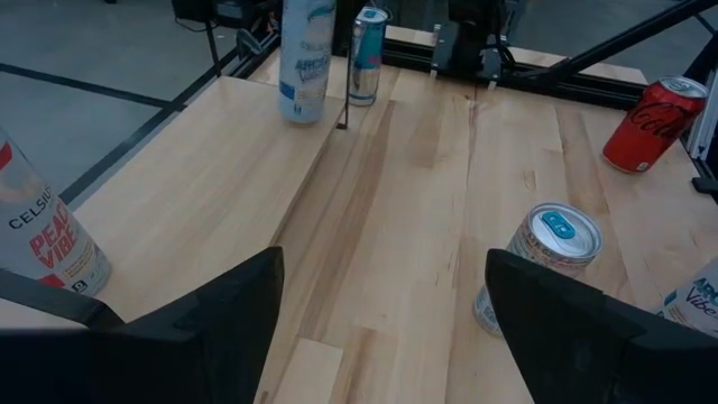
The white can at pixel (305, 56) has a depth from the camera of 40cm.
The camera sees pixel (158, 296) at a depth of 30cm.
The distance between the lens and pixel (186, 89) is 244cm.
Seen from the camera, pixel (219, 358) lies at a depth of 7cm.
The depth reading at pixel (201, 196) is 38cm.
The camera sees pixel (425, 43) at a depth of 76cm.
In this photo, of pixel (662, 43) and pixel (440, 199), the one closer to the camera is pixel (440, 199).
